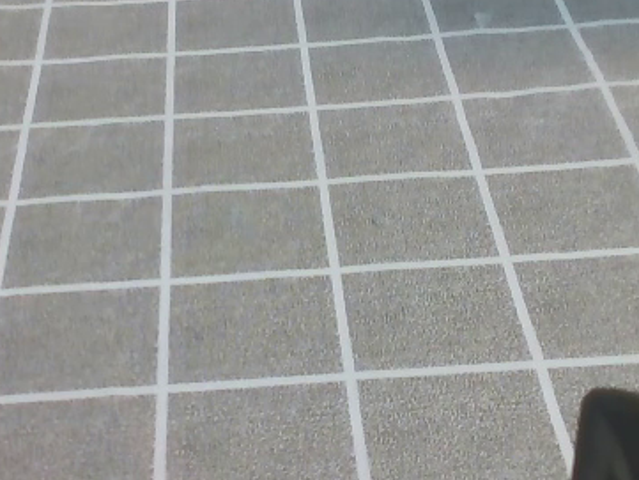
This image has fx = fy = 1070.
Operator: Need depth of pixel (609, 459) from the camera. (in centimeters) Round it.
Robot: About 10 centimetres.
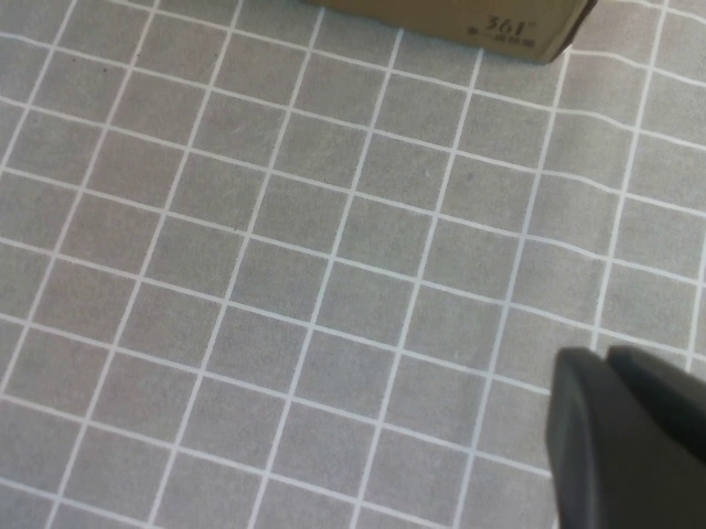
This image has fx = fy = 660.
Operator: Need depth of pixel (392, 181) from the camera. (in centimeters) Round it.
Robot: About 37 centimetres.
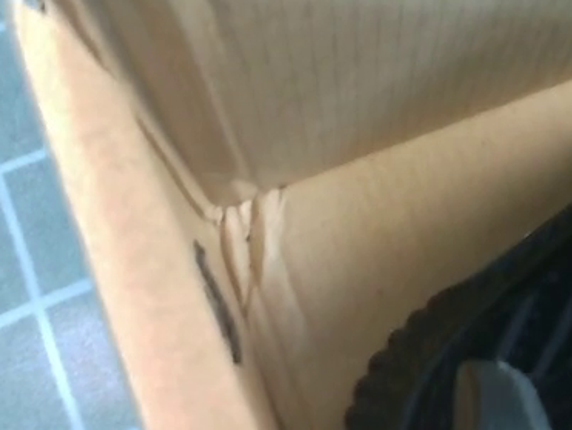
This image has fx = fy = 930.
Operator: Need depth of pixel (82, 94) from the camera. (in centimeters) Round it.
Robot: About 12 centimetres.
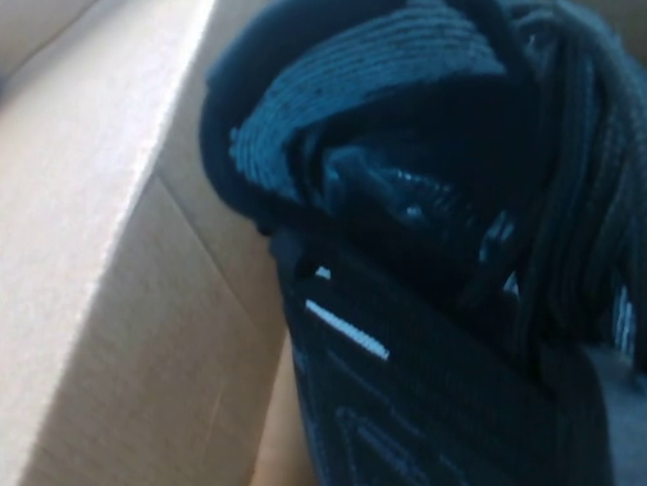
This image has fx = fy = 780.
Operator: Need depth of pixel (67, 112) from the camera. (in centimeters) Round it.
Robot: About 29 centimetres.
